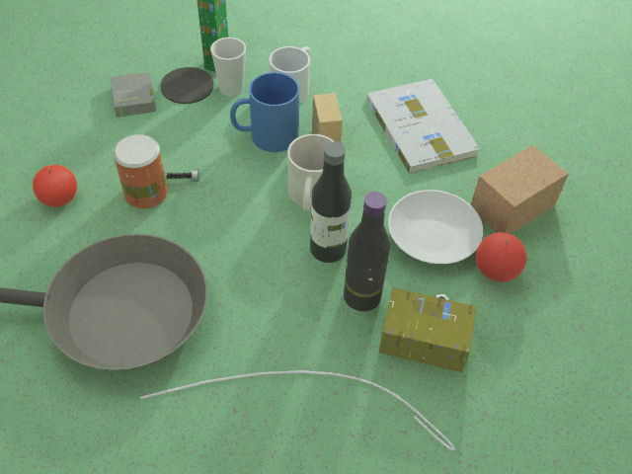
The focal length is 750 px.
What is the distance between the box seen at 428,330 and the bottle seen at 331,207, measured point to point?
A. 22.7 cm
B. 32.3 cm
A
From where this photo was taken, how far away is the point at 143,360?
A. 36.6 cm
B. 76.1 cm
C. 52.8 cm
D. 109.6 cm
D
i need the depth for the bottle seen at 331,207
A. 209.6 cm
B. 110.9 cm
B
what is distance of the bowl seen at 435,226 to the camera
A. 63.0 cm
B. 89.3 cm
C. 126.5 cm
C
